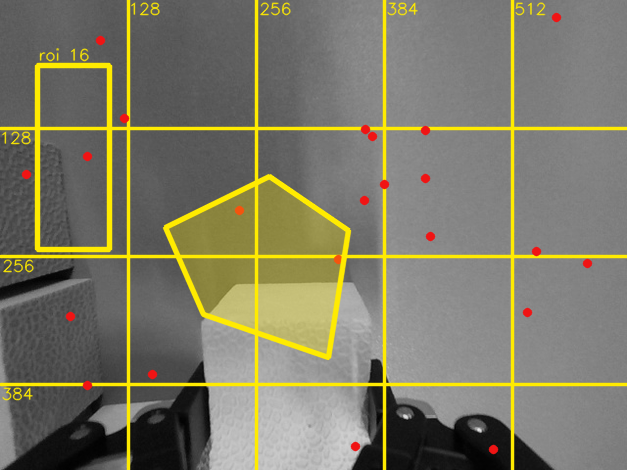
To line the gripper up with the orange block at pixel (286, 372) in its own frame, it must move 0.7 inches up.
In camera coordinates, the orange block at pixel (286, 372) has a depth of 5.0 inches.
